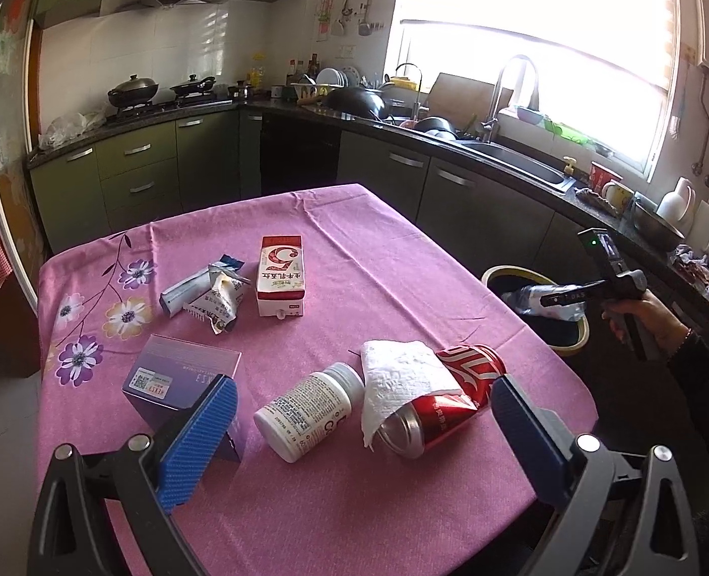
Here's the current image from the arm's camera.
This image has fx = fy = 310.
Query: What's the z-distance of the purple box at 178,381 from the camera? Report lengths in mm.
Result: It's about 169 millimeters away.
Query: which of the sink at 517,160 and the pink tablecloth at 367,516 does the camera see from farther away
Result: That would be the sink.
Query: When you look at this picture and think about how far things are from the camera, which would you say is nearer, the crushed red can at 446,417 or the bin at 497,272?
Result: The crushed red can is closer.
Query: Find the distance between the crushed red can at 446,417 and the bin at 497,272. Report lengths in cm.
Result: roughly 42.7 centimeters
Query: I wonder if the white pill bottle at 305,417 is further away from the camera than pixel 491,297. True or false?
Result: false
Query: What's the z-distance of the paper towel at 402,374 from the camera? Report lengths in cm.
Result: The paper towel at 402,374 sits about 21.5 centimeters away.
